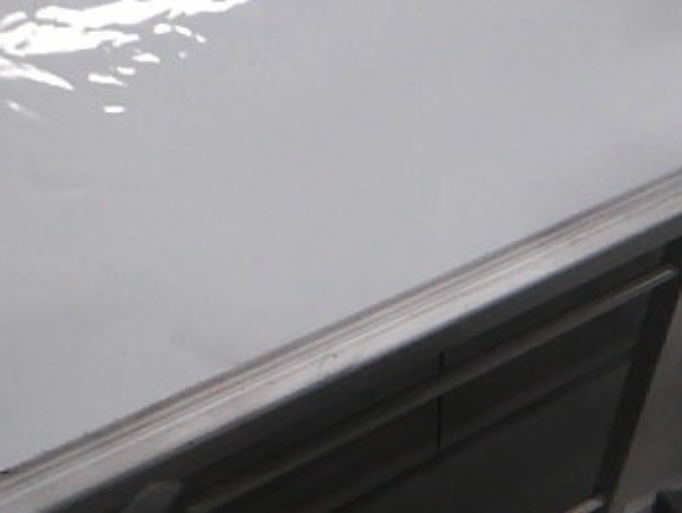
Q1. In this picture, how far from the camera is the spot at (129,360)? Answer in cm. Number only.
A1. 32.3

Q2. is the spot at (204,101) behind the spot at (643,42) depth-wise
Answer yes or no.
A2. No

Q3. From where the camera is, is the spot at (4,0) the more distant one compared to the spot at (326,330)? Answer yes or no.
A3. No

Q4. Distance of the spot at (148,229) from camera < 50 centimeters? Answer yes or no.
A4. Yes

